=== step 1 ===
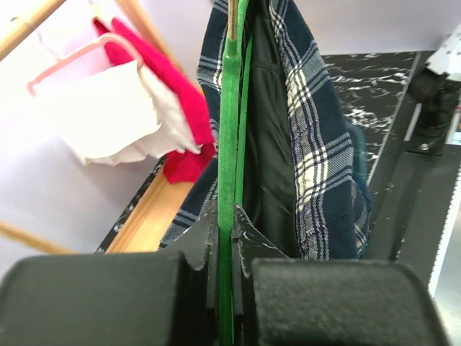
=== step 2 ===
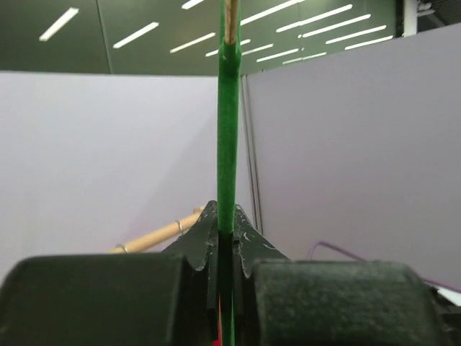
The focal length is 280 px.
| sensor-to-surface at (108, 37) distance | 161.6 centimeters |
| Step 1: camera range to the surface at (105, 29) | 66.8 centimeters |
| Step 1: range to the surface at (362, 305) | 3.1 centimeters |
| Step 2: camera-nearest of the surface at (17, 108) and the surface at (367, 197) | The surface at (17, 108) |
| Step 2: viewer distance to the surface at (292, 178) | 103.5 centimeters |
